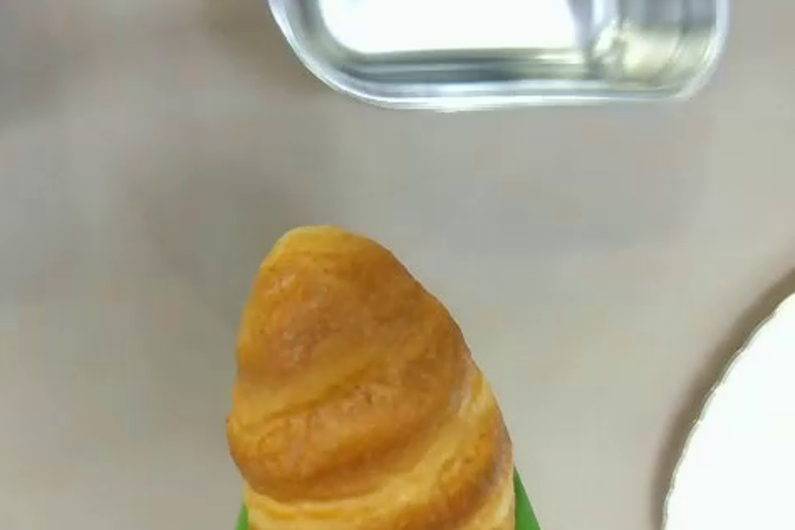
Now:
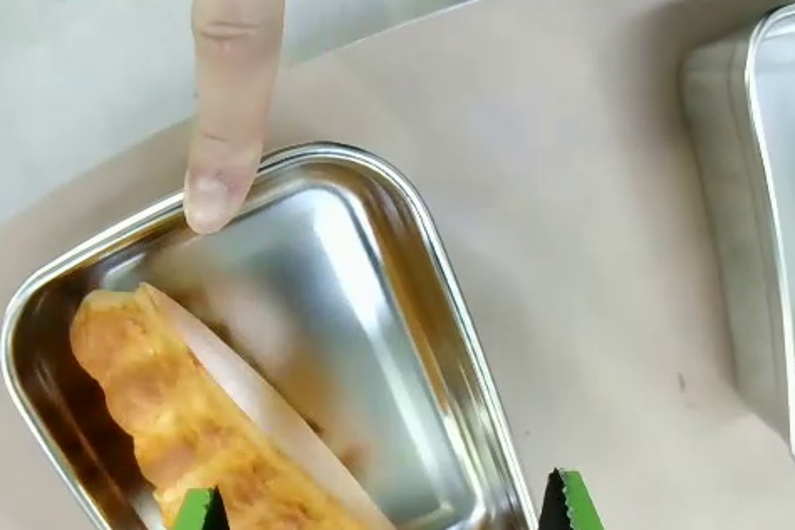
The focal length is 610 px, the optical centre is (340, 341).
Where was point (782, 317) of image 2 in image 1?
out of view
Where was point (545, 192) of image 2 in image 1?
out of view
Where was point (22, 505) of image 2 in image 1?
out of view
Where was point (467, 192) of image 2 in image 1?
out of view
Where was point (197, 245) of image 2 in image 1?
out of view
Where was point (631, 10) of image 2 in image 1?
out of view
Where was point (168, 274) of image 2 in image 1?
out of view
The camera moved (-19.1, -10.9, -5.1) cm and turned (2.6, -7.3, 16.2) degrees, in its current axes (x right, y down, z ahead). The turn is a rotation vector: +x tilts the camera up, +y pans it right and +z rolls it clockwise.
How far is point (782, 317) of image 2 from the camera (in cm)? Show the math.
In image 1: out of view, so can't triangulate
Estimated depth ≈ 17.3 cm
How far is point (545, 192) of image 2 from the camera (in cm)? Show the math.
In image 1: out of view, so can't triangulate
Estimated depth ≈ 20.7 cm
